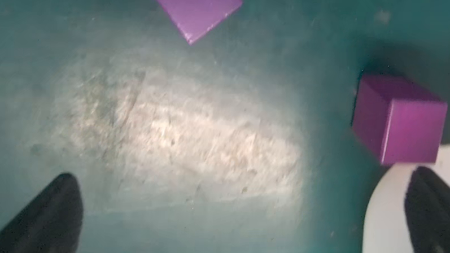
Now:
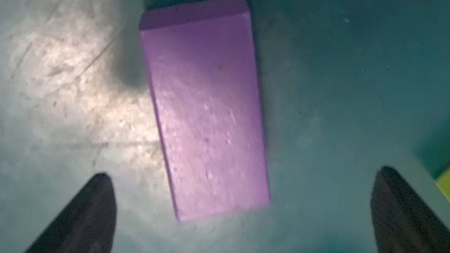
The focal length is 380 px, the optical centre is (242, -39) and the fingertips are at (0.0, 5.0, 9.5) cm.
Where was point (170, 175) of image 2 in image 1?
[172, 18]
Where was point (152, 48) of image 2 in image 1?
out of view
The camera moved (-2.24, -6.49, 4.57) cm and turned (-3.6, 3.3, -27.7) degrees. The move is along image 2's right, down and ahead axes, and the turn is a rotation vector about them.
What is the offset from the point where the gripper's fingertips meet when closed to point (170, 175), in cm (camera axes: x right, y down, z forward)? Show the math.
Same point in image 1: (172, 18)
Lens distortion: small
Corrected for the turn = (172, 18) rotated by (3.6, -3.3, 27.7) degrees = (137, -49)
Disparity in y = -49 - 175 = -224 px
Pixels from centre = -49 - (-39) = -10 px
Depth = (focal length · move down - pixels from centre · move ahead) / disparity = (380 · (-6.49) - (-10) · 4.57) / (-224) = (-2466.2 - (-45.7)) / (-224) = -2420.5 / (-224) = 10.8 cm
Right of the camera ≈ -2.0 cm
Down from the camera ≈ 5.7 cm
Offset = (right, down, depth) - fingertips = (-2.0, 5.7, 10.8) - (0.0, 5.0, 9.5) = (-2.0, 0.7, 1.3) cm
Between the fingers? maybe
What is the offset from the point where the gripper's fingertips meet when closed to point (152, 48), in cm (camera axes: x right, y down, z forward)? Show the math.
Same point in image 1: out of view, so can't triangulate
Depth by eye ≈ 9.9 cm
Right of the camera ≈ -2.3 cm
Down from the camera ≈ 2.1 cm
Offset = (right, down, depth) - fingertips = (-2.3, 2.1, 9.9) - (0.0, 5.0, 9.5) = (-2.3, -2.9, 0.4) cm
Between the fingers? no
